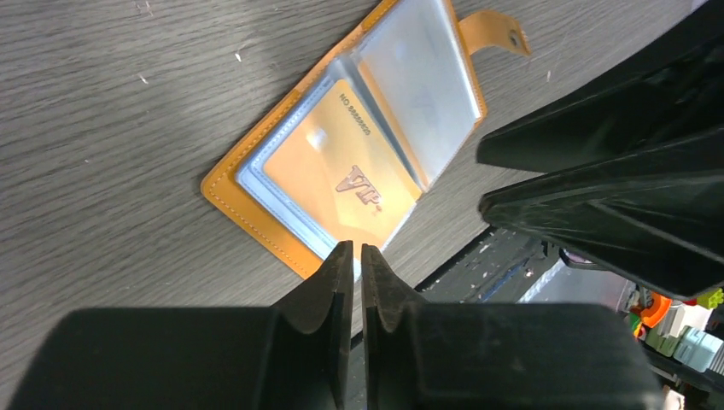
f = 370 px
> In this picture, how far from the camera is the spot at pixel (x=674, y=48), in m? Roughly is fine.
Depth: 0.13m.
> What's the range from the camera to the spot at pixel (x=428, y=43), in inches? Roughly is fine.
The camera is 7in from the spot at pixel (x=428, y=43).
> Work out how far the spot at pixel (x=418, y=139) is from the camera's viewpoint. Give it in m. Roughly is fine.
0.20m or so.
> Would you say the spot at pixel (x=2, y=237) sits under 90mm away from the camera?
No
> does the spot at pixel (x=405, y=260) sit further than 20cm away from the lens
Yes
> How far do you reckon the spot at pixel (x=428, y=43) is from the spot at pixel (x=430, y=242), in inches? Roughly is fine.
5in or so.
